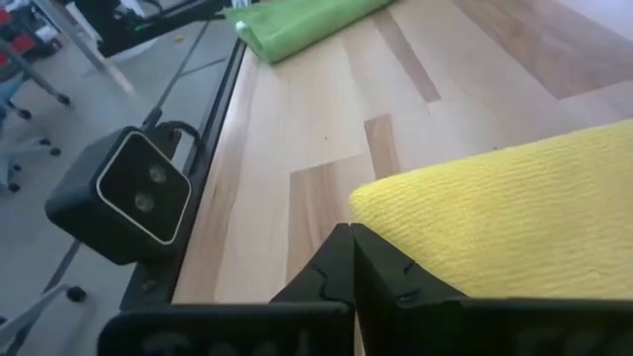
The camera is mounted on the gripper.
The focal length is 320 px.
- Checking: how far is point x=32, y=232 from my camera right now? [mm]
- It's 1432 mm away.
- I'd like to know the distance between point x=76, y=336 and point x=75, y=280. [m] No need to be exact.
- It comes to 0.24 m.
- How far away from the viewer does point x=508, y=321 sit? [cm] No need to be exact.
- About 3 cm.
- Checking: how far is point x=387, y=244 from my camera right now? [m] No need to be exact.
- Approximately 0.09 m.
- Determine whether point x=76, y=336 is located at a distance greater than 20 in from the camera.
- yes
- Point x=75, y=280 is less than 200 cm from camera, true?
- yes
